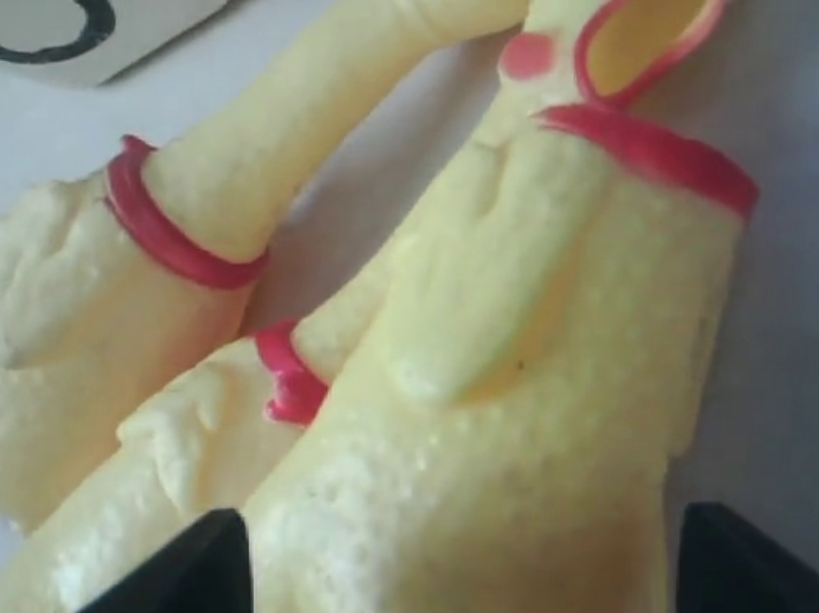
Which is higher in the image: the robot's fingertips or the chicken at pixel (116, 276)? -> the chicken at pixel (116, 276)
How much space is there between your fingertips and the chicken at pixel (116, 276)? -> roughly 145 millimeters
